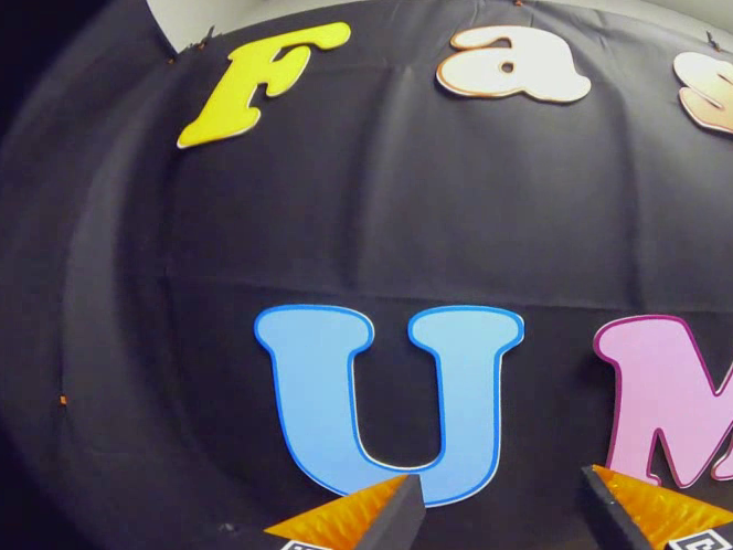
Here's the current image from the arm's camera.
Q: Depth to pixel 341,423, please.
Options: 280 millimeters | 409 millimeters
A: 409 millimeters
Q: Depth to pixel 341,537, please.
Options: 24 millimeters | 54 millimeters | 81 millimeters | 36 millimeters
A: 81 millimeters
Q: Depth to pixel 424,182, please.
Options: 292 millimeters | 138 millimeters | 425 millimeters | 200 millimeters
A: 425 millimeters
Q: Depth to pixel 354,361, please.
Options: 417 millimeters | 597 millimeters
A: 417 millimeters
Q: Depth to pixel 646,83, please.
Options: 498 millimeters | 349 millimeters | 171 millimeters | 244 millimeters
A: 349 millimeters
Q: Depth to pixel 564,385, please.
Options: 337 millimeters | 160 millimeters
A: 337 millimeters
